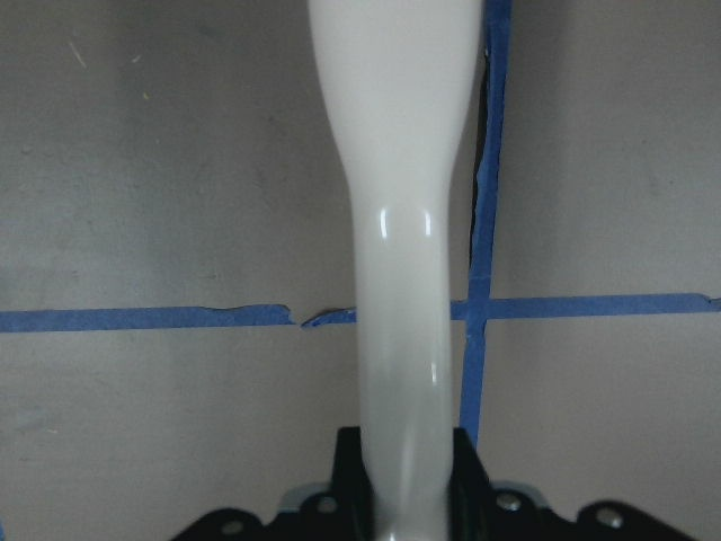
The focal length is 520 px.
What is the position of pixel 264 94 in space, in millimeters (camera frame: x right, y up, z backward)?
(-37, 68, -199)

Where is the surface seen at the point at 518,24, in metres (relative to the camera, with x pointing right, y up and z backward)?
(0.058, 0.092, -0.195)

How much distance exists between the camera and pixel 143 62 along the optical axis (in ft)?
0.633

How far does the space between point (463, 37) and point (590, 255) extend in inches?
5.57

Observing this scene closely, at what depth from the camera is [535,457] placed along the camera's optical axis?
26.5 centimetres

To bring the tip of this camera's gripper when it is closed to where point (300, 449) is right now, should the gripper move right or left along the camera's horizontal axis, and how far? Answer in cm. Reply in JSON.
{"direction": "left", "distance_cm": 4.2}

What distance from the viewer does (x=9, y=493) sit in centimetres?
25.5

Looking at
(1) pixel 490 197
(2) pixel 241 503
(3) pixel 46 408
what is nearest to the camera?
(1) pixel 490 197

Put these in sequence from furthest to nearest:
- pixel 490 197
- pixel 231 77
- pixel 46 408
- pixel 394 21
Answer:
pixel 46 408 → pixel 490 197 → pixel 231 77 → pixel 394 21

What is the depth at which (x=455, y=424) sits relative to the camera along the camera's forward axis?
25.6cm

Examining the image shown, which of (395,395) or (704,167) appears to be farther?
(704,167)

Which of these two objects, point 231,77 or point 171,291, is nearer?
point 231,77

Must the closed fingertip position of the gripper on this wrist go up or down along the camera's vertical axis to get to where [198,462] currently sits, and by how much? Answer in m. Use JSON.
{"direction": "down", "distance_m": 0.035}

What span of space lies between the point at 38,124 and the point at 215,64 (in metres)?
0.072

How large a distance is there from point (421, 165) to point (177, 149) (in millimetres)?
122

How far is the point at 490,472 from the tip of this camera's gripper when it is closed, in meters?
0.128

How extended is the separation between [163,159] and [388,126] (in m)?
0.121

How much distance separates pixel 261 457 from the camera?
25.6 cm

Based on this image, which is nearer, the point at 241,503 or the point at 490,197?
the point at 490,197

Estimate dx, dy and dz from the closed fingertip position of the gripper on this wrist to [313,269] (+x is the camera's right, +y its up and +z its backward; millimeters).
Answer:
(-33, 59, -64)

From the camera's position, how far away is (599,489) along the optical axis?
276mm

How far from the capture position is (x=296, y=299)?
0.750 ft

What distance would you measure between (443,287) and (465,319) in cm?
11.4

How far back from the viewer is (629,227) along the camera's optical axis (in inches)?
8.88

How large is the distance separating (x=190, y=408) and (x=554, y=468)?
0.605ft

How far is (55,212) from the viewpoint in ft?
0.688

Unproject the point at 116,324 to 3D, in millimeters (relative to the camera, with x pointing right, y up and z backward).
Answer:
(-107, -23, -228)
